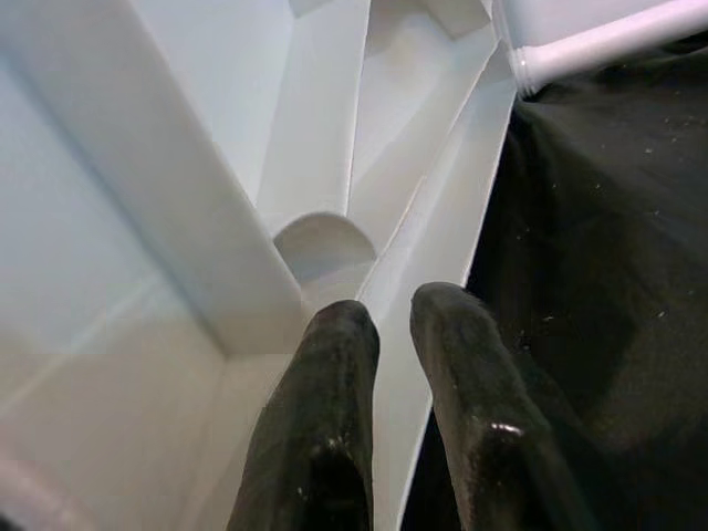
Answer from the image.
Which one is deeper in the image, the spot at 123,193 or the spot at 519,371? My answer is the spot at 123,193.
How far is the spot at 333,404 from where the picture was taken? Answer in m. 0.063 m from the camera.
The spot at 333,404 and the spot at 352,404: distance? Answer in m. Roughly 0.003 m in a straight line.
Verify: the spot at 93,225 has smaller depth from the camera than the spot at 325,361. No.
Has the spot at 516,381 got more than 0.1 m of space between it and the camera? No.
Estimate the distance that separates the spot at 93,225 and the spot at 516,381. Answer in m. Around 0.094 m.
